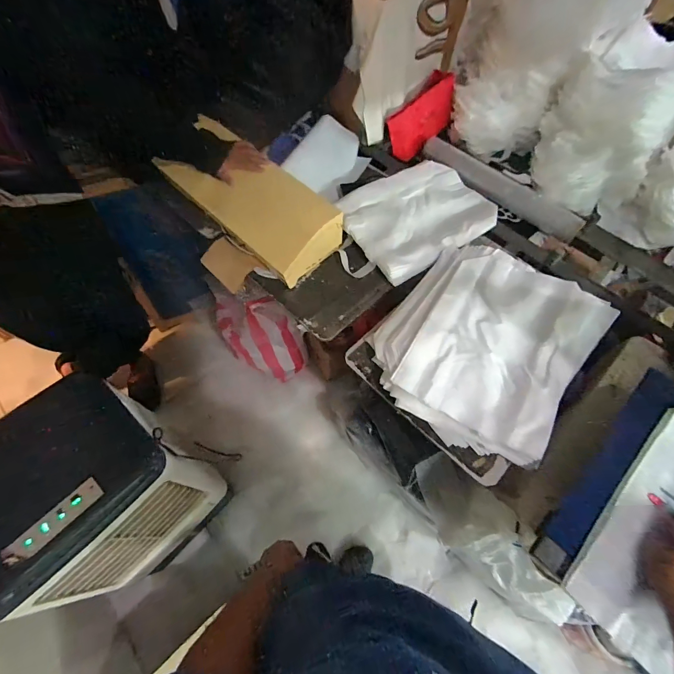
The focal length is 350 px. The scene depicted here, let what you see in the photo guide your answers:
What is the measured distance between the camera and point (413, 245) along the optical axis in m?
0.943

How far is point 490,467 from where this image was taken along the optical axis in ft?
2.234

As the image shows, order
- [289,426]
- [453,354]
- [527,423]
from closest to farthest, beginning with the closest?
[527,423] → [453,354] → [289,426]

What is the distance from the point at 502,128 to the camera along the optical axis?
1.179 m

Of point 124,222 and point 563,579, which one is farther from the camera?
point 124,222

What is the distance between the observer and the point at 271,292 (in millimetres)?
880

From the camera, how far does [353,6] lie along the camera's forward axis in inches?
33.81

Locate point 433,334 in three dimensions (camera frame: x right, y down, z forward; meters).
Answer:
(0.202, -0.005, 0.741)

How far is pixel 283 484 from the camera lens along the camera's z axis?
4.845 ft

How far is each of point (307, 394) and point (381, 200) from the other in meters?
0.891

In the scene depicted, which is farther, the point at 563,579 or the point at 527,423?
the point at 527,423

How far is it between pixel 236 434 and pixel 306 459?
0.314 m

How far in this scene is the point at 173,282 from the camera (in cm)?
141.4

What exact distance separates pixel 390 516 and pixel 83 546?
0.959 m

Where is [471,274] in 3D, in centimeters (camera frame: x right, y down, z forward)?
(31.2, -14.4, 82.1)

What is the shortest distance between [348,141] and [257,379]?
982 mm

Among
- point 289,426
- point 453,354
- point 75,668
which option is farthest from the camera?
point 289,426

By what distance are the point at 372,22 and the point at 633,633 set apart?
1.260 meters

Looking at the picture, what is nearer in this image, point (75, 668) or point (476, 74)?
point (75, 668)

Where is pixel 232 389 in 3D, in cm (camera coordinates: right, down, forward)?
(-45.1, 22.8, 152.5)

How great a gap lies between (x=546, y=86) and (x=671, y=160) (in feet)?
1.287

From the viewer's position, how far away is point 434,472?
0.962m

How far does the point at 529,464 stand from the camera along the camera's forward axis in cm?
63.2
